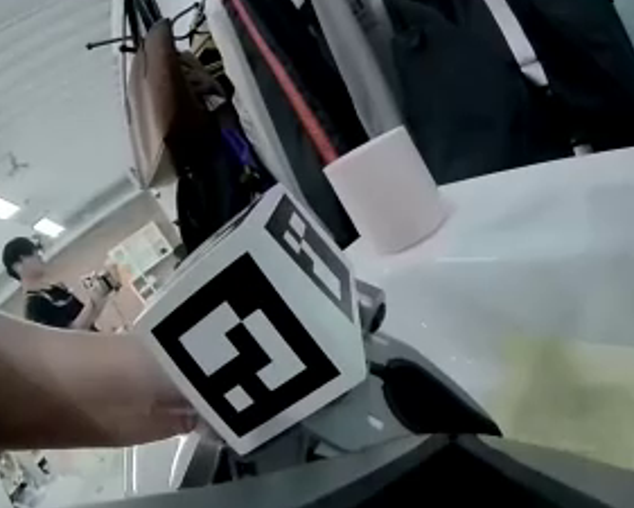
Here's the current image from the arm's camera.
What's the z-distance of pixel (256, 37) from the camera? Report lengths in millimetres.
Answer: 665 mm
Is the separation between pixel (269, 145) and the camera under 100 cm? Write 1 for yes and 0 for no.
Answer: 1
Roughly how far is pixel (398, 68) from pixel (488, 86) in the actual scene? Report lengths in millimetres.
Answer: 132 mm
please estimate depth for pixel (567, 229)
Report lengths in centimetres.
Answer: 17.2 cm
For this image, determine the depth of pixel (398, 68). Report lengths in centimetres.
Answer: 42.3 cm
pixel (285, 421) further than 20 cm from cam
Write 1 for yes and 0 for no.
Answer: 0
